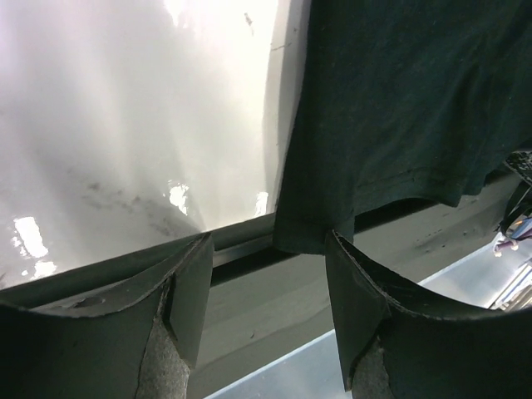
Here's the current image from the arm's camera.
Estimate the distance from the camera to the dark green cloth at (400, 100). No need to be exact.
6 inches.

